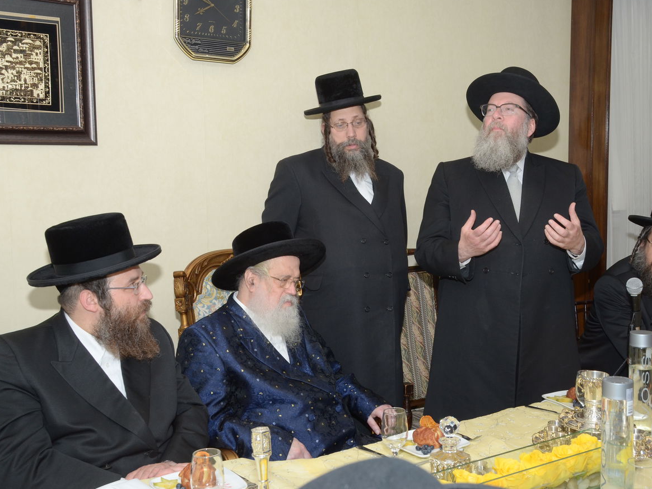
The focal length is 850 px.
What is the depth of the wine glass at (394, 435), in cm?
214.4
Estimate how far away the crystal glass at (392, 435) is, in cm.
214.4
